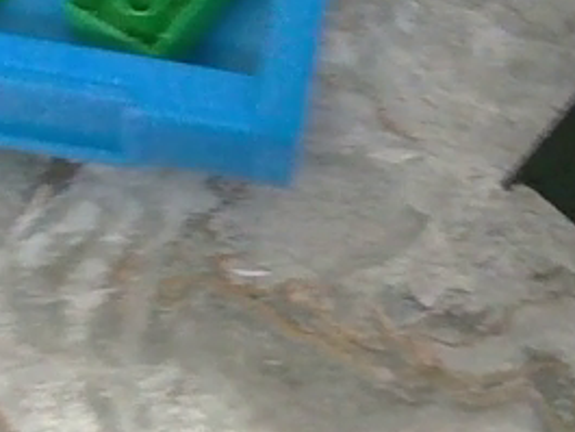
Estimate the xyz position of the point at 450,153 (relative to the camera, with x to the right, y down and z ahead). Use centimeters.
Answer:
(5.1, -2.0, 26.2)

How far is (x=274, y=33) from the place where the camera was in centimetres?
18.3

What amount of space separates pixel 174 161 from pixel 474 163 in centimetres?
9.7

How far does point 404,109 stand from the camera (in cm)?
26.6

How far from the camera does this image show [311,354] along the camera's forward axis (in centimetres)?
23.6

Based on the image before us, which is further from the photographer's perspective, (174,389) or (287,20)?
(174,389)

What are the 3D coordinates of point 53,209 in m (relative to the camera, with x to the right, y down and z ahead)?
(-0.066, -0.002, 0.244)

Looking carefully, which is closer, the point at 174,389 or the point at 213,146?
the point at 213,146

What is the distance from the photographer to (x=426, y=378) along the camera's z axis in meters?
0.237

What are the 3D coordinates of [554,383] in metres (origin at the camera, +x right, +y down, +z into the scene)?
(0.076, 0.048, 0.239)

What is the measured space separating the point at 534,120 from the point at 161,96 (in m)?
0.131

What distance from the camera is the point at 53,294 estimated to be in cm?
23.6

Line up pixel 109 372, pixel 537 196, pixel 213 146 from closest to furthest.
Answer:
pixel 213 146
pixel 109 372
pixel 537 196

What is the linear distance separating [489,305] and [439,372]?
25 mm

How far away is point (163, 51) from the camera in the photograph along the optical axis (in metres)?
0.238

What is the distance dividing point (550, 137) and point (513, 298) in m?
0.049

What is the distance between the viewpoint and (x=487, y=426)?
23.3 centimetres

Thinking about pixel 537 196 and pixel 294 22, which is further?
pixel 537 196

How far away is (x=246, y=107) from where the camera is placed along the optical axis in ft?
0.649

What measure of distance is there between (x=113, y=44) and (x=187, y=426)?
0.106m

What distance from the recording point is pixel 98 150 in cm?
22.0

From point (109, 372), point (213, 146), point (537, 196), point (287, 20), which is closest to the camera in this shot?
point (287, 20)

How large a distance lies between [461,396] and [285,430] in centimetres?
5.0
